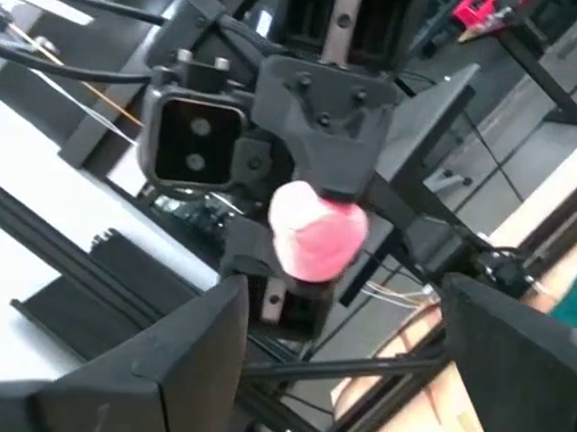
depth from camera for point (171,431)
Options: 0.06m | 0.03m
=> 0.06m
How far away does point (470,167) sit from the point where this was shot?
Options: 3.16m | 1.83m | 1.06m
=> 3.16m
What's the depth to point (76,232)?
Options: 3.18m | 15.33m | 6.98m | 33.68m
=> 3.18m
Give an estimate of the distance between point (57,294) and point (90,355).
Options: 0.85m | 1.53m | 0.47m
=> 0.47m
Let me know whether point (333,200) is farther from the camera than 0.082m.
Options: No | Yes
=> Yes
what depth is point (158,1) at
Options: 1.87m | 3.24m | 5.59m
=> 3.24m
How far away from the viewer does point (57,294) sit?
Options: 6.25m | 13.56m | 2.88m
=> 2.88m
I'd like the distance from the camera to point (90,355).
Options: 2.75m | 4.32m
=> 2.75m
